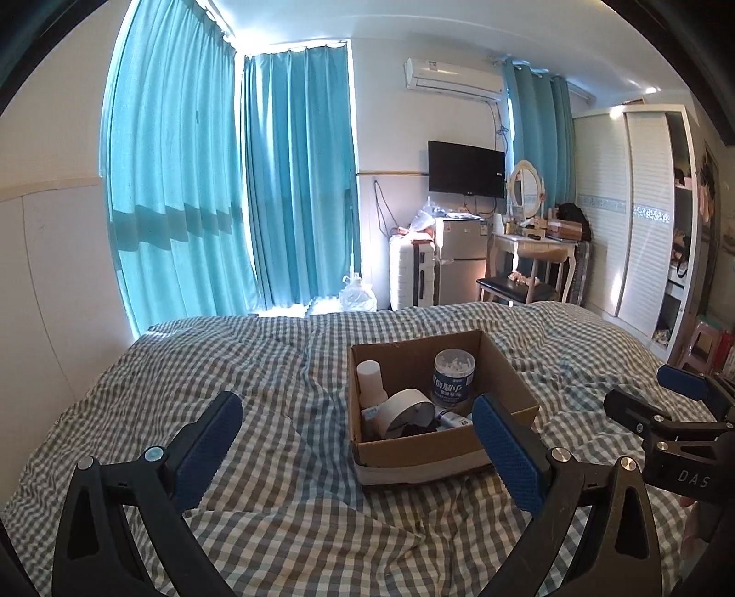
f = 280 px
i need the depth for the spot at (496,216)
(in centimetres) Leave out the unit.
210.2

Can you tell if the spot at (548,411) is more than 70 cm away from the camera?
no

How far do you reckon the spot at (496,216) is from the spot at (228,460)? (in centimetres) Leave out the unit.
248.5

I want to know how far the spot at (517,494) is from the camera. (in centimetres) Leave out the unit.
6.9

